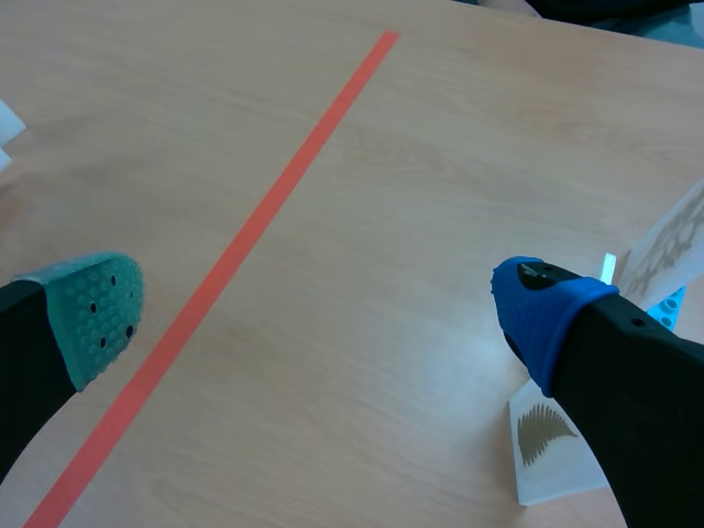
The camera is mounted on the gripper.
Q: Tell me the distance between pixel (331,482) and pixel (602,378).
Options: 245 mm | 56 mm | 117 mm
A: 245 mm
Q: the depth at pixel (602,378)?
Options: 78 mm | 169 mm
A: 78 mm
Q: Pixel (40,360): less than 40 mm from camera?
Options: No | Yes
A: No
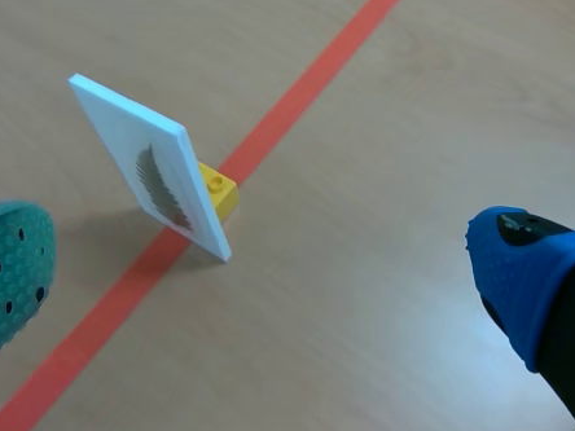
Q: Tell me the distance between pixel (459,16) and pixel (170,287).
Options: 120 mm | 184 mm | 438 mm | 284 mm
A: 284 mm
Q: the depth at pixel (29,197)?
Options: 330 mm | 187 mm | 106 mm
A: 330 mm
Q: Pixel (378,110): less than 500 mm from camera?
Options: Yes | No
A: Yes
